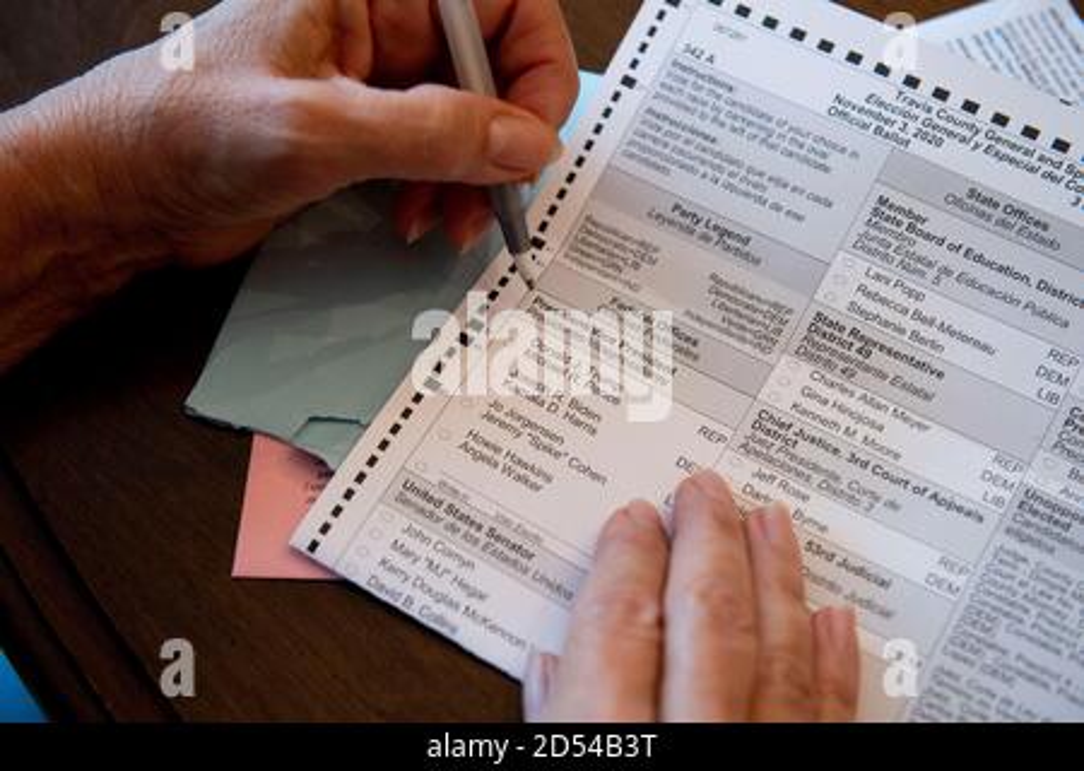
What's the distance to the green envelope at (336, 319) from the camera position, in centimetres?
Looking through the camera, the green envelope at (336, 319) is about 49 cm away.
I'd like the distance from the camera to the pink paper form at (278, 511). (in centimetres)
Relative to the camera, the pink paper form at (278, 511) sits at a depth of 47 cm.
